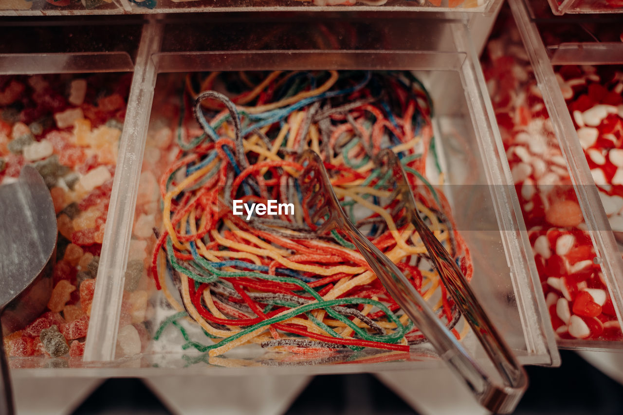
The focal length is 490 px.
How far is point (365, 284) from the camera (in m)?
0.32
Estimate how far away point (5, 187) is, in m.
0.33
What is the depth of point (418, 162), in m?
0.37
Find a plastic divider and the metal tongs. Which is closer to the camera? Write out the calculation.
Plastic divider: at (123, 205), depth ≈ 30.4 cm
Metal tongs: at (412, 297), depth ≈ 24.5 cm
Comparison: 24.5 < 30.4
Closer to the camera: metal tongs
